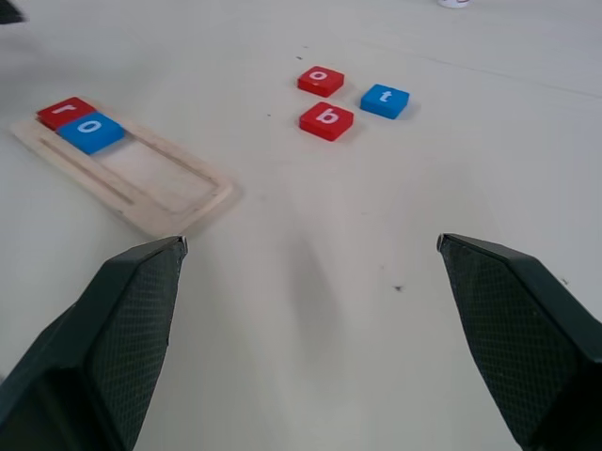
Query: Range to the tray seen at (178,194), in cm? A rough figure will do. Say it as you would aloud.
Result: Twenty-three centimetres.
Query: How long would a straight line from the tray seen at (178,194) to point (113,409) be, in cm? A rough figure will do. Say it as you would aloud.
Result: Eighteen centimetres.
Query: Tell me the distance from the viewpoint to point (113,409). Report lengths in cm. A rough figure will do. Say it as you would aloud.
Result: Six centimetres.
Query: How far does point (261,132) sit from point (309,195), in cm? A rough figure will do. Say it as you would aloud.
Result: Eight centimetres.
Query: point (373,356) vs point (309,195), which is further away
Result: Point (309,195).
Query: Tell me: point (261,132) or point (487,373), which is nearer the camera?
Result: Point (487,373).
